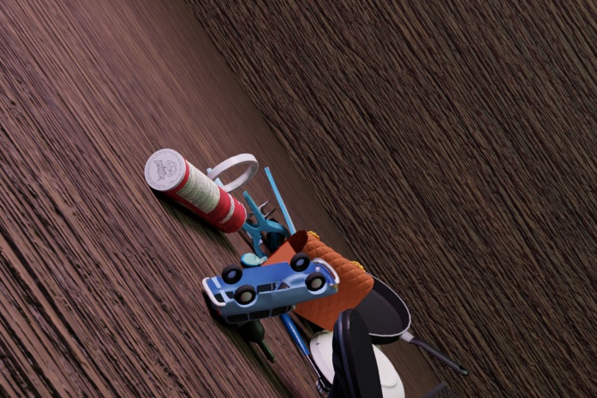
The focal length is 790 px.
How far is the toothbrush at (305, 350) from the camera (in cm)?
112.9
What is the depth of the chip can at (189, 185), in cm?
103.4
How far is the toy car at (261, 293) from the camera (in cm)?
88.8
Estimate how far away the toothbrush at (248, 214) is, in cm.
130.7
